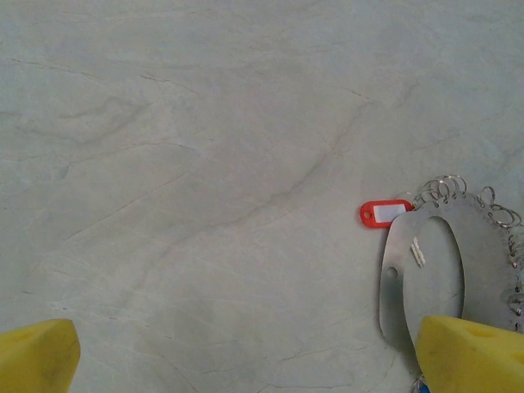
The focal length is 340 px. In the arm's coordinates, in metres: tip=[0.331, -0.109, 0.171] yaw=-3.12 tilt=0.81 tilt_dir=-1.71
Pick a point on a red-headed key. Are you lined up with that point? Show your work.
Red-headed key: pixel (384, 213)
Where the gripper would land if it went straight down: (210, 331)
Offset right in the image ≈ 0.140 m
Offset up in the image ≈ 0.090 m
Image right, in the arm's axes = (cos(yaw), sin(yaw)) = (cos(-3.12), sin(-3.12)) = (-1.000, -0.022)
Image up, in the arm's axes = (-sin(yaw), cos(yaw)) = (0.022, -1.000)
Move = offset right × image right + offset up × image up = 0.140 × (-1.000, -0.022) + 0.090 × (0.022, -1.000) = (-0.138, -0.093) m
Goal = tip + move = (0.331, -0.109) + (-0.138, -0.093) = (0.193, -0.202) m
Distance to move = √((-0.138)² + (-0.093)²) = 0.166 m
Lined up (within 0.02 m)? 0.166 ≥ 0.02, so no
